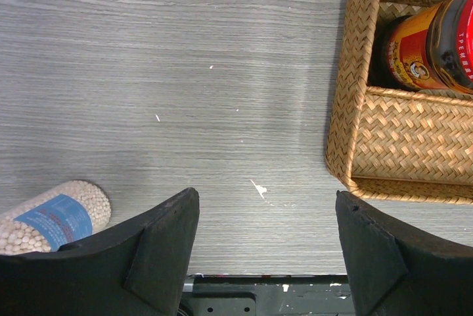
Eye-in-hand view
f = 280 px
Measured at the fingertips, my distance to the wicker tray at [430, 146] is 22.2 cm.
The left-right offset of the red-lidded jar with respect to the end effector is 10.1 cm to the right.
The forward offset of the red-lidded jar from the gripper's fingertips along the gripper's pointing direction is 5.0 cm.
